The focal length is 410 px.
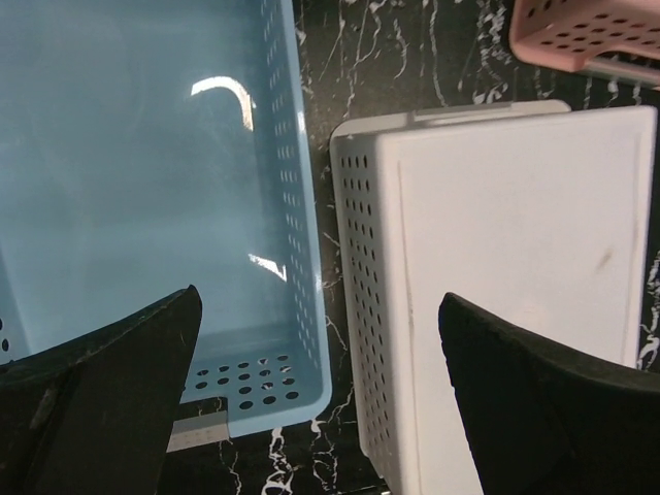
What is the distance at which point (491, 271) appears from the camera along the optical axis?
25.2cm

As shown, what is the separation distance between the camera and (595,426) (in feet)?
0.206

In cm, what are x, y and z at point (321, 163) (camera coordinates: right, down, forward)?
(-0.1, -6.5, 30.1)

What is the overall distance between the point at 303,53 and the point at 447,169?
135 mm

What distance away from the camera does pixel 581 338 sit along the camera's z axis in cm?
27.9

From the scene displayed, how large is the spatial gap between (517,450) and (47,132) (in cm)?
30.4

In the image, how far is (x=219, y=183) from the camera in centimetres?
28.6

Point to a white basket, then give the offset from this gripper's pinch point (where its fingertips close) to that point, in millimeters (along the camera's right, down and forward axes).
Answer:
[505,269], offset (118, -7, 105)

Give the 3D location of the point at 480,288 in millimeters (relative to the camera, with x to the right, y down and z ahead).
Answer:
(99, 24, 253)

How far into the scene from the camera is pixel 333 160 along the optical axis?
11.84 inches

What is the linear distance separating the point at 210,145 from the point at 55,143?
0.099 m

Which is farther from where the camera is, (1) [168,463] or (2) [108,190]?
(1) [168,463]

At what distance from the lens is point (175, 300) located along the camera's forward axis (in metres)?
0.129

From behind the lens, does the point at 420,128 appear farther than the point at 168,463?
No

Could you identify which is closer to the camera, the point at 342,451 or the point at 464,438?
the point at 464,438

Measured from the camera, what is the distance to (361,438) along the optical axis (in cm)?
35.6

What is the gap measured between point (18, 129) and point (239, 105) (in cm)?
14.1

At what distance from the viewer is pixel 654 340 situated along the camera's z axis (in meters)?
0.406
